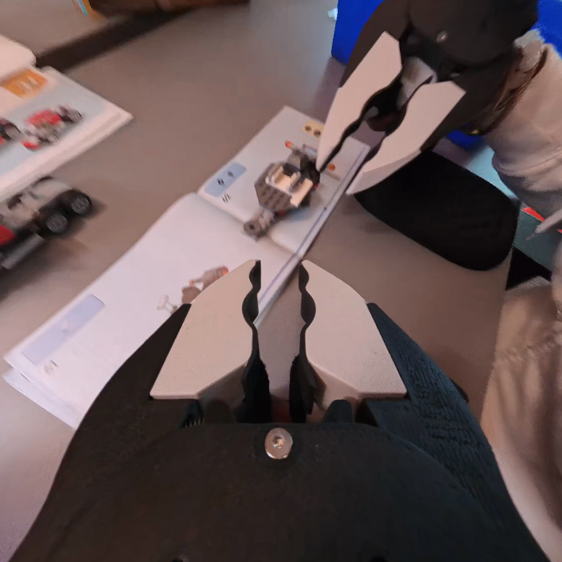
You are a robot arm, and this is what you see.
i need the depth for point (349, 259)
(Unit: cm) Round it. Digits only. 24
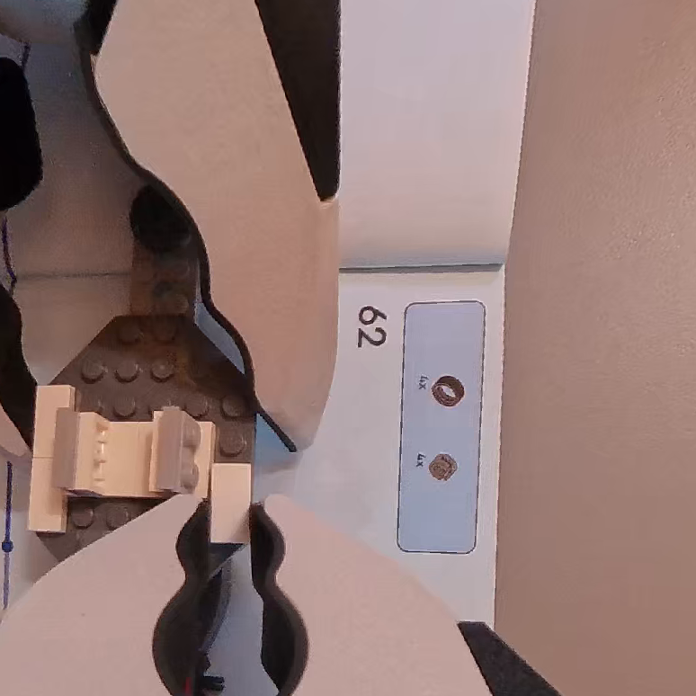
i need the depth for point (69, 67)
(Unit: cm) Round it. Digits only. 20
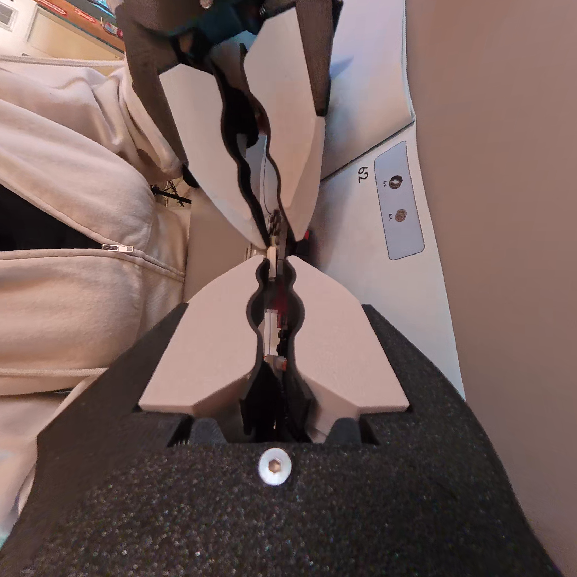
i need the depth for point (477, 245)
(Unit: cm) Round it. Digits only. 10
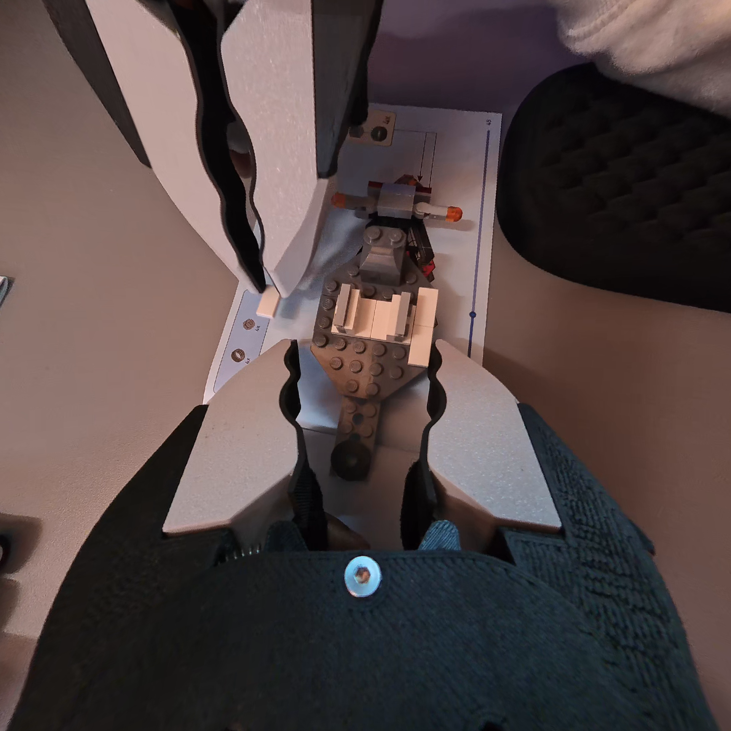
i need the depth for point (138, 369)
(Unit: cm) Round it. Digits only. 15
